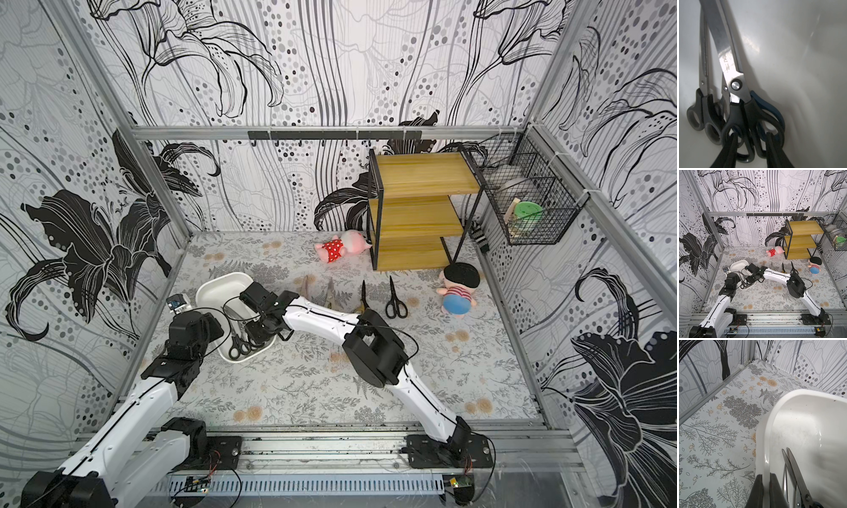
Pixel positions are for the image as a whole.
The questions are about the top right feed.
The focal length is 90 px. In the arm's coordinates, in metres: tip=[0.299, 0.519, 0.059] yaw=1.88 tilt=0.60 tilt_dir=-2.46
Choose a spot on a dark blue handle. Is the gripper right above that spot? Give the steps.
Dark blue handle: at (769, 107)
Going straight down, the gripper lands at: (752, 136)
Gap right in the image ≈ 0.017 m
Gap up in the image ≈ 0.028 m
Image right, in the arm's axes = (cos(yaw), sin(yaw)) = (cos(1.88), sin(1.88)) = (-0.304, 0.953)
Image up, in the arm's axes = (-sin(yaw), cos(yaw)) = (-0.953, -0.304)
Move = gap right × image right + gap up × image up = 0.017 × (-0.304, 0.953) + 0.028 × (-0.953, -0.304) = (-0.032, 0.008) m
New position = tip + move = (0.299, 0.519) + (-0.032, 0.008) = (0.267, 0.527) m
Length of the move = √((-0.032)² + 0.008²) = 0.033 m
Lined up (within 0.02 m)? 0.033 ≥ 0.02, so no
